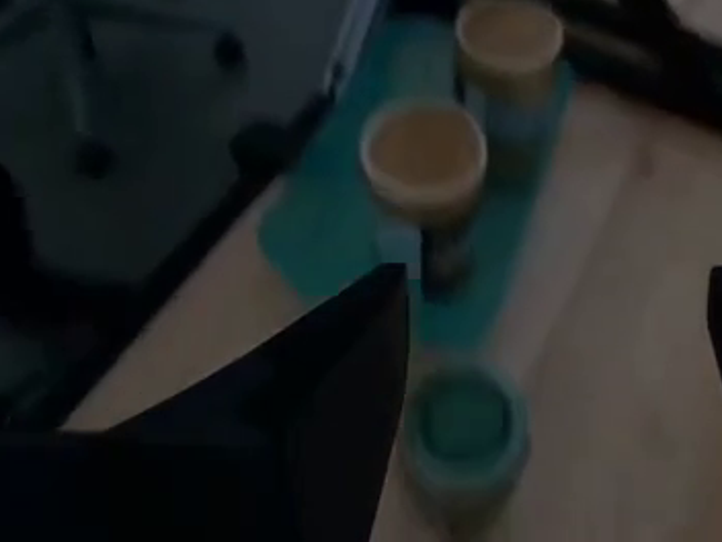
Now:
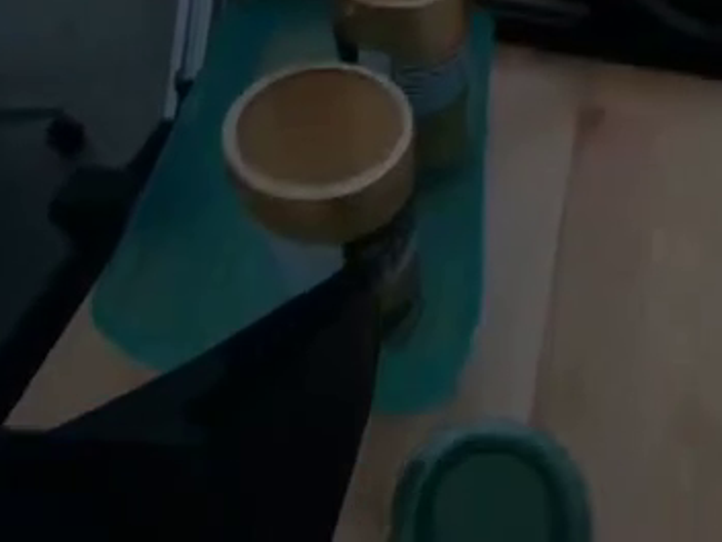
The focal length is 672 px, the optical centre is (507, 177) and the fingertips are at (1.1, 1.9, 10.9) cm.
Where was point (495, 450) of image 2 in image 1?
[483, 388]
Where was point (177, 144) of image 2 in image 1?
[327, 127]
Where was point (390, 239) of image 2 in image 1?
[455, 229]
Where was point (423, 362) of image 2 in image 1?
[461, 316]
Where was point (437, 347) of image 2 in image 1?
[473, 309]
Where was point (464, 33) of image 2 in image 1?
[546, 91]
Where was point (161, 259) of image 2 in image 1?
[302, 202]
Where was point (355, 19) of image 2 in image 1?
[467, 69]
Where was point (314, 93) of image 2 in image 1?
[426, 123]
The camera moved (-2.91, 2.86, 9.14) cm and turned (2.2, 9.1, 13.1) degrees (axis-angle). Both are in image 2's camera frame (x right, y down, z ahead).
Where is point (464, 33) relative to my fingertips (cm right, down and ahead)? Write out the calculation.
In image 1: (546, 91)
Lens distortion: small
With the camera's turn undone = (546, 91) rotated by (-2.2, -9.1, -13.1) degrees = (422, 122)
Parallax in y = 122 - 33 = 89 px
Pixels from centre = 122 - 177 = -55 px
Depth = (focal length · move down - pixels from centre · move ahead) / parallax = (672 · 2.86 - (-55) · 9.14) / 89 = (1921.92 - (-502.7)) / 89 = 2424.62 / 89 = 27.2 cm
Right of the camera = (x - centre x) · depth / focal length = (464 - 507) · 27.2 / 672 = -1.7 cm
Down from the camera = (y - centre y) · depth / focal length = (33 - 177) · 27.2 / 672 = -5.8 cm
From the fingertips = (right, down, depth) - fingertips = (-1.7, -5.8, 27.2) - (1.1, 1.9, 10.9) = (-2.8, -7.7, 16.3) cm
If I closed now, would that point be between the fingertips? no
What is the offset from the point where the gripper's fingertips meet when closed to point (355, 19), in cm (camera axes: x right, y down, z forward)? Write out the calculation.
In image 1: (467, 69)
Lens distortion: small
With the camera's turn undone = (467, 69) rotated by (-2.2, -9.1, -13.1) degrees = (338, 117)
Parallax in y = 117 - 19 = 98 px
Pixels from centre = 117 - 177 = -60 px
Depth = (focal length · move down - pixels from centre · move ahead) / parallax = (672 · 2.86 - (-60) · 9.14) / 98 = (1921.92 - (-548.4)) / 98 = 2470.32 / 98 = 25.2 cm
Right of the camera = (x - centre x) · depth / focal length = (355 - 507) · 25.2 / 672 = -5.7 cm
Down from the camera = (y - centre y) · depth / focal length = (19 - 177) · 25.2 / 672 = -5.9 cm
From the fingertips = (right, down, depth) - fingertips = (-5.7, -5.9, 25.2) - (1.1, 1.9, 10.9) = (-6.8, -7.8, 14.3) cm
If I closed now, would that point be between the fingertips? no
